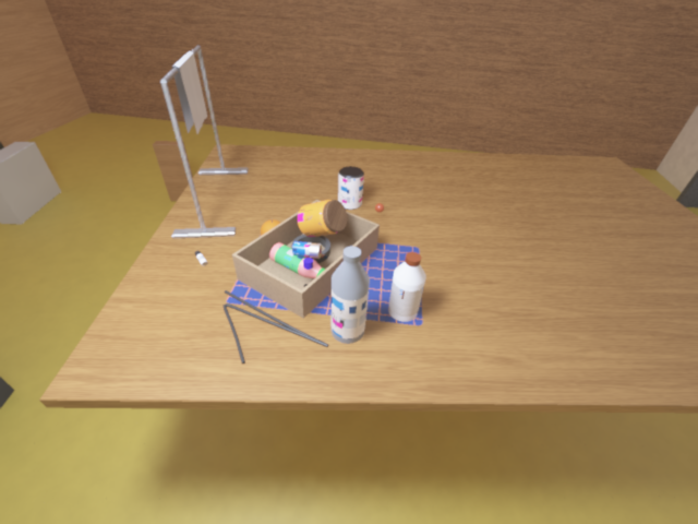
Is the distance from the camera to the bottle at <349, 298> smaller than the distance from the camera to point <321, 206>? Yep
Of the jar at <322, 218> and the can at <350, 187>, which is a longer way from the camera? The can
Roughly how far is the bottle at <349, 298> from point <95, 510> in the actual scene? About 41.5 inches
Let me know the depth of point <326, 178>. About 48.7 inches
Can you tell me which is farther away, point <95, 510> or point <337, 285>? Point <95, 510>
